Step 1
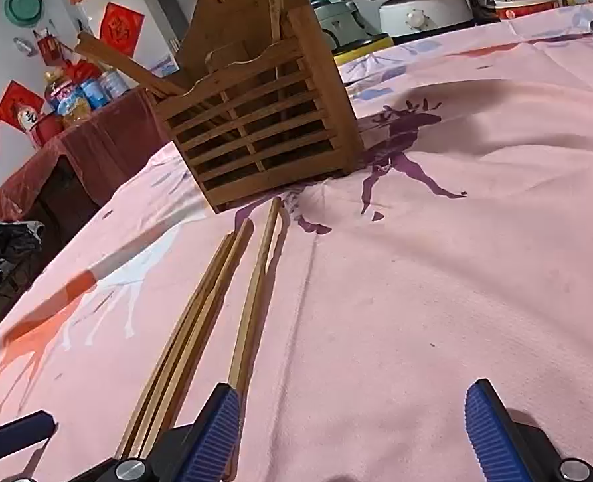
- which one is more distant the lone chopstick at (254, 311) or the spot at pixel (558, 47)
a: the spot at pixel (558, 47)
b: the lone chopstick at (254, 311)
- a
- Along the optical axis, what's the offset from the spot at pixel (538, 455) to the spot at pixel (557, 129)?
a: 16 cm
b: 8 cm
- a
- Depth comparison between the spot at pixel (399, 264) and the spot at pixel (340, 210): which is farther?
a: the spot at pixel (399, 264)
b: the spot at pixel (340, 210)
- b
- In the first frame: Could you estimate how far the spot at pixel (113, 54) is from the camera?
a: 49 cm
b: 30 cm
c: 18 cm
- b
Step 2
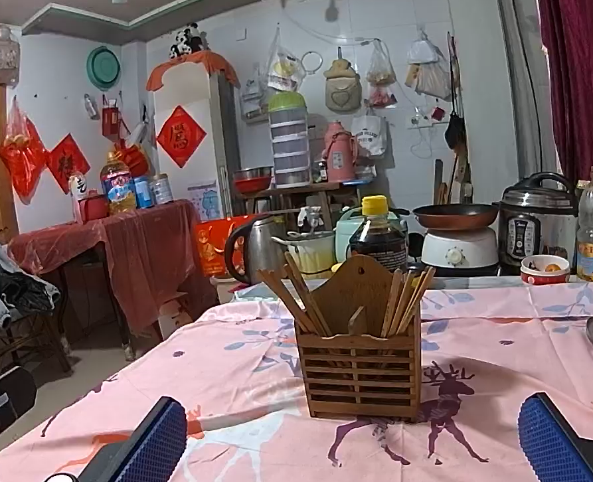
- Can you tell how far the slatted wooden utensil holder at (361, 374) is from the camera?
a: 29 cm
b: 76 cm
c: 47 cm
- c
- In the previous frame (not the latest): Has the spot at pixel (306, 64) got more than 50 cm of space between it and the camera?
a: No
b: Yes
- a
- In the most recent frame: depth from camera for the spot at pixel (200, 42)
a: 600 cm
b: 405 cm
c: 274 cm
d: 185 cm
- c
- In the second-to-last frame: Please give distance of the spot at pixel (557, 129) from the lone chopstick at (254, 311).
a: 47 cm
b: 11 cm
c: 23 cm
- c
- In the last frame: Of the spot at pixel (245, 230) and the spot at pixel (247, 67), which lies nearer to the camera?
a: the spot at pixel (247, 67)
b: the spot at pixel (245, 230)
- b
